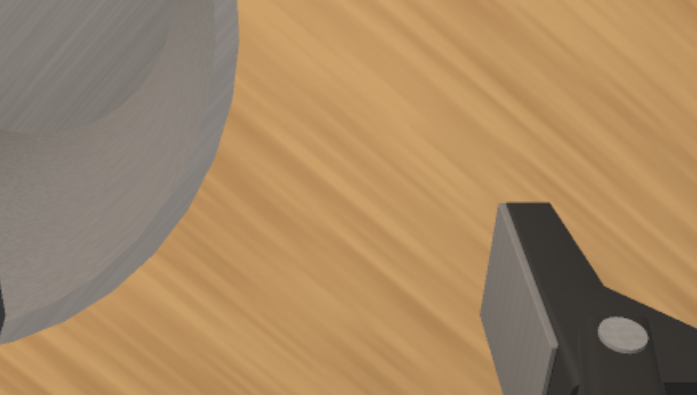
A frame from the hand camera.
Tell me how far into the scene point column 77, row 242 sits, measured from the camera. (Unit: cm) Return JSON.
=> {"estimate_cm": 14.9}
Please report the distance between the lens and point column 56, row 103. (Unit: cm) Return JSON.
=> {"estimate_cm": 19.9}
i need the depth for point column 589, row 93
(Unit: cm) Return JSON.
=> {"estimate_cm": 20.9}
